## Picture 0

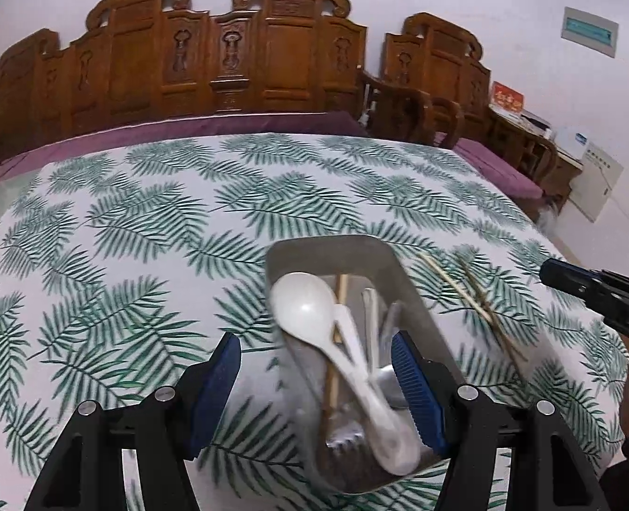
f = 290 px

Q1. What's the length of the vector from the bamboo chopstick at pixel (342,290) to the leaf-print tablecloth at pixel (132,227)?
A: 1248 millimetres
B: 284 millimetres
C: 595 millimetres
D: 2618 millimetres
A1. B

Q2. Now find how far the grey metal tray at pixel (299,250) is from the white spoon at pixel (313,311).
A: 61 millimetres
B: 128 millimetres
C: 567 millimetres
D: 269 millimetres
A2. A

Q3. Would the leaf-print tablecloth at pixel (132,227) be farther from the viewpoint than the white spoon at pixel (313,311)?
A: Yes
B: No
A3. A

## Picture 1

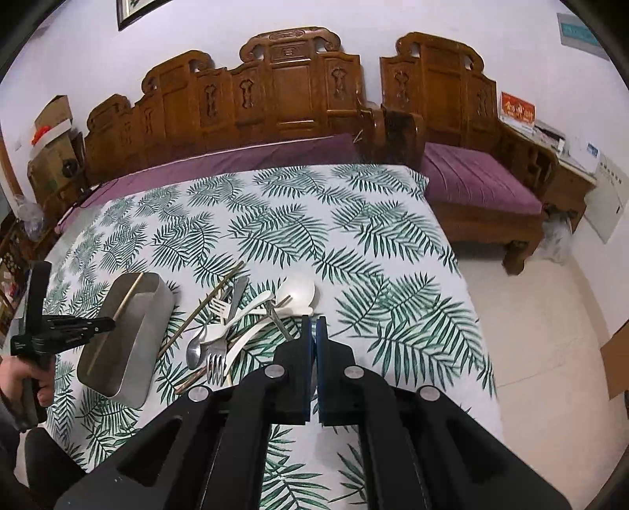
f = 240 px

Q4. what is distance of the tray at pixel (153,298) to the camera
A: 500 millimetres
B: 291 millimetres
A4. B

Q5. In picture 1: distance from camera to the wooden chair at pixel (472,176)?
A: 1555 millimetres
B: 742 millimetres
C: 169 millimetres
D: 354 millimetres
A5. B

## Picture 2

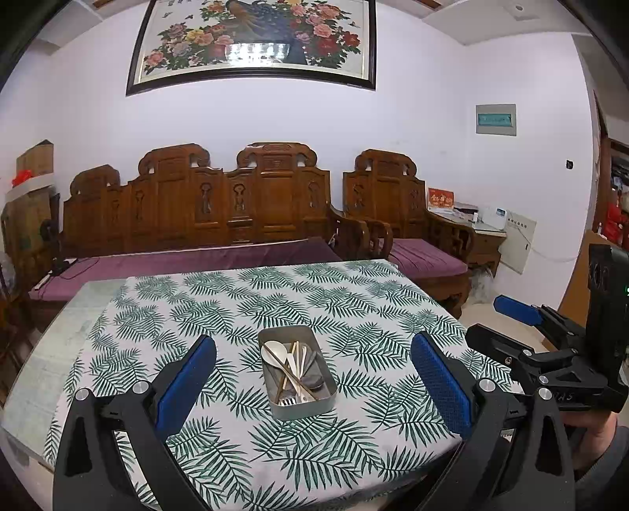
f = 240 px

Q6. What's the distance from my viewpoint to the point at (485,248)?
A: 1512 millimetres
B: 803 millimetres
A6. A

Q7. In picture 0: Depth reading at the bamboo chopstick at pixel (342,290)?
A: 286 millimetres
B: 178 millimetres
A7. A

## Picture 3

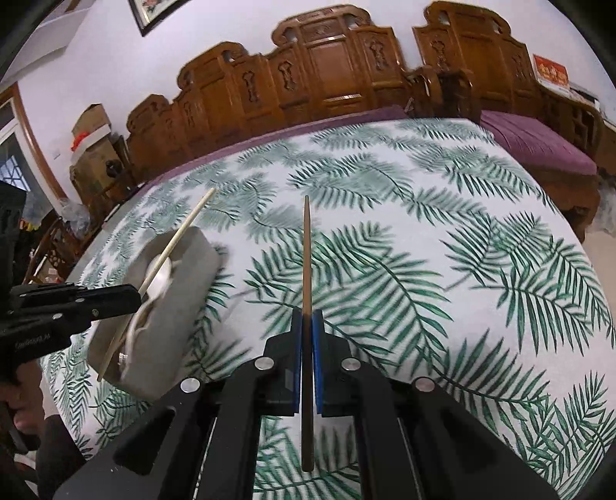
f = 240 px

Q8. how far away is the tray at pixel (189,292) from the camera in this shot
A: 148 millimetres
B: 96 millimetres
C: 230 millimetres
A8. C

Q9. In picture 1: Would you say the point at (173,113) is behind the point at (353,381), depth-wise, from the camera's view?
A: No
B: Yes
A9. B

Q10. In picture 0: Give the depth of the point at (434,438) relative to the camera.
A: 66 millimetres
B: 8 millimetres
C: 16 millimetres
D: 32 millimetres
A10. A

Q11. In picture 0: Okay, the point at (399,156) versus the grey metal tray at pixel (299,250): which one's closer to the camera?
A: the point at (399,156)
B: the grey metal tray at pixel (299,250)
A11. B

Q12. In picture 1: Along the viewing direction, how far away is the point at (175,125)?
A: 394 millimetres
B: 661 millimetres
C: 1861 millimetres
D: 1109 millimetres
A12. D

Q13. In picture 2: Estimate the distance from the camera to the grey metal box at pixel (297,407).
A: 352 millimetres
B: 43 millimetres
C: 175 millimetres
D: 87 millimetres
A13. A

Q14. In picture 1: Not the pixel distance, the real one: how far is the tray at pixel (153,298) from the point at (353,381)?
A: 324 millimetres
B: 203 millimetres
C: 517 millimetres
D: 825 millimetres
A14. A

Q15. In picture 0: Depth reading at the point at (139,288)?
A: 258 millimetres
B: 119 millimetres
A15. A

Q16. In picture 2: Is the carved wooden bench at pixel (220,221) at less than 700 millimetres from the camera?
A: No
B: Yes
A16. A

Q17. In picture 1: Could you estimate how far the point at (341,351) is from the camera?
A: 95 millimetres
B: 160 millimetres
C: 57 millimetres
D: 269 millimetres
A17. A

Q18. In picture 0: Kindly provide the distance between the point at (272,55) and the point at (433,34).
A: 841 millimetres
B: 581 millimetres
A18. A

